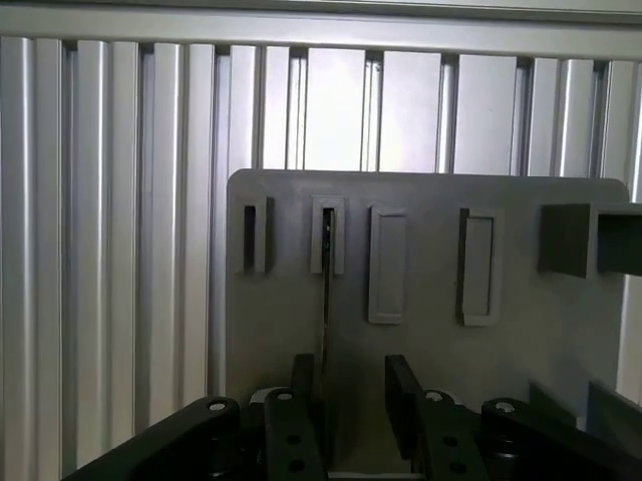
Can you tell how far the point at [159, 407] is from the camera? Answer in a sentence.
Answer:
The estimated depth of the point at [159, 407] from the camera is 214 millimetres.
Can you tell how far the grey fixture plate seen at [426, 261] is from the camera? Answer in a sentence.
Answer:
The estimated depth of the grey fixture plate seen at [426, 261] from the camera is 202 millimetres.
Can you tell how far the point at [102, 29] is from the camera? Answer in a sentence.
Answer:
The estimated depth of the point at [102, 29] from the camera is 204 millimetres.
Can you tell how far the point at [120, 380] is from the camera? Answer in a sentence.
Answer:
The estimated depth of the point at [120, 380] from the camera is 213 millimetres.
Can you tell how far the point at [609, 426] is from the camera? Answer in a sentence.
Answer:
The estimated depth of the point at [609, 426] from the camera is 193 millimetres.
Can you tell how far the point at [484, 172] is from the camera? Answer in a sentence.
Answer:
The estimated depth of the point at [484, 172] from the camera is 207 millimetres.
